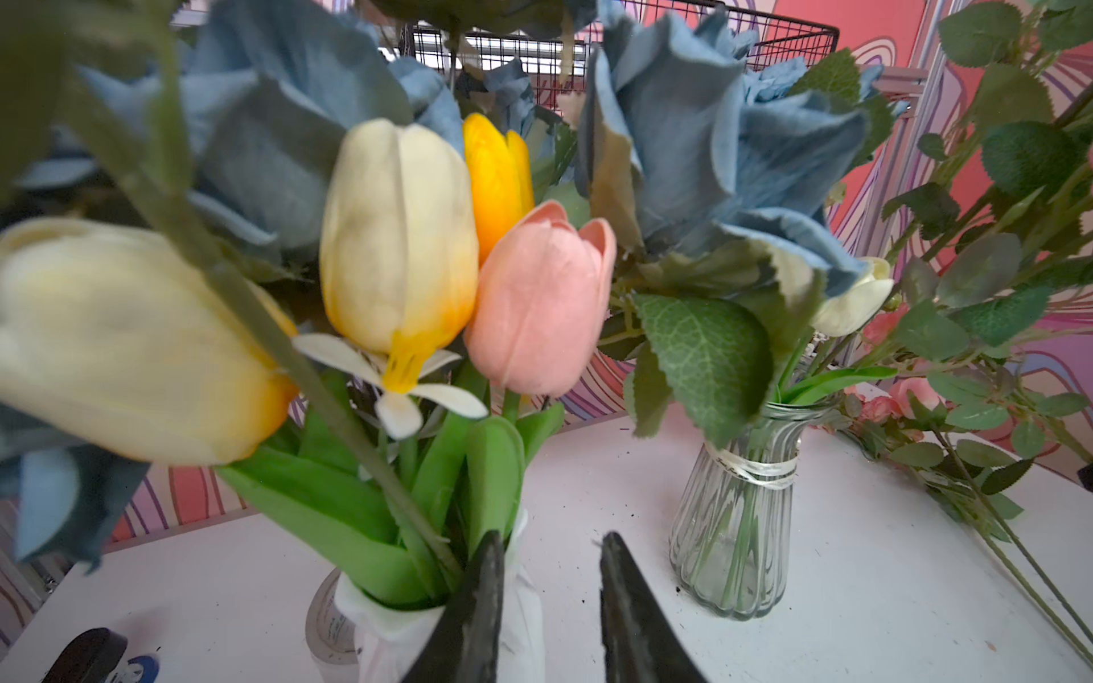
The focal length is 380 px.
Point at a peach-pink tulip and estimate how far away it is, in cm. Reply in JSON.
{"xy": [544, 280], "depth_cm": 8.3}
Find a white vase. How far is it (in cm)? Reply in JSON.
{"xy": [393, 634], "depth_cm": 11.5}
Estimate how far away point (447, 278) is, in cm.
7.8
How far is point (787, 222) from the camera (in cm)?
8.1
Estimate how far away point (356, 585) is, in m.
0.123
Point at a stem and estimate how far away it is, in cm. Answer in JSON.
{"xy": [939, 435], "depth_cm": 46.2}
